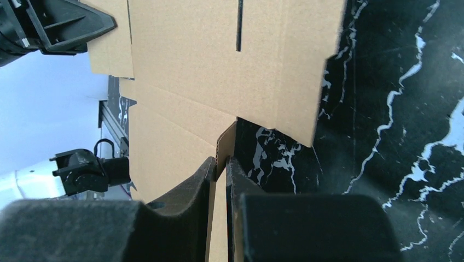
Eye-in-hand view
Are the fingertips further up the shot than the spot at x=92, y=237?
Yes.
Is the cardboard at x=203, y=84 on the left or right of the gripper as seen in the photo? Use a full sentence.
The side of the gripper that the cardboard at x=203, y=84 is on is the left.
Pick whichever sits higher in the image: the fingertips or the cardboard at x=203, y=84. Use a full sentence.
The cardboard at x=203, y=84 is higher in the image.
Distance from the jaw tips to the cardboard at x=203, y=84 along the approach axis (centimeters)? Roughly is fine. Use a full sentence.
For the fingertips to be even with the cardboard at x=203, y=84, the arm must advance 9 cm.
